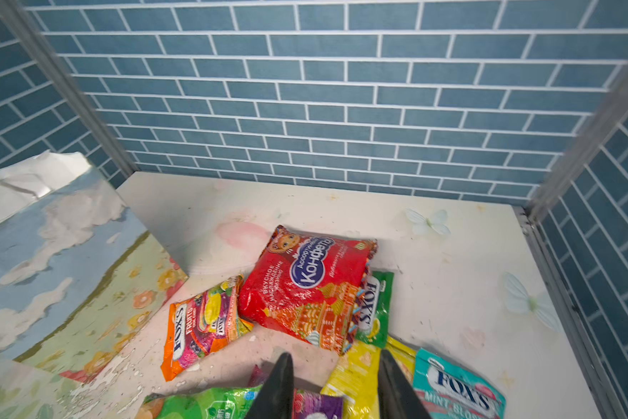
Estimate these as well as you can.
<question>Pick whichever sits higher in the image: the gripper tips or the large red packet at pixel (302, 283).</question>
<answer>In the image, the large red packet at pixel (302, 283) appears higher than the gripper tips.</answer>
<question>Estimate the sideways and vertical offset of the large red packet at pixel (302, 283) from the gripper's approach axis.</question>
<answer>Go 5 centimeters left and 18 centimeters down.</answer>
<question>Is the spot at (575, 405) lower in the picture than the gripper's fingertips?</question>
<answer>Yes.</answer>
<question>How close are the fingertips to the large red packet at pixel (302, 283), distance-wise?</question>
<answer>Something like 33 centimeters.</answer>
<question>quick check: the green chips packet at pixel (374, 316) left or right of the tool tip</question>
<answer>I'm going with right.</answer>
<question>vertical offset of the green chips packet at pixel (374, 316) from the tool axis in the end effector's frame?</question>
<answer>Move 23 centimeters down.</answer>
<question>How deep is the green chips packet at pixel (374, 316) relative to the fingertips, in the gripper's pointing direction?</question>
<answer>Looks like 24 centimeters.</answer>
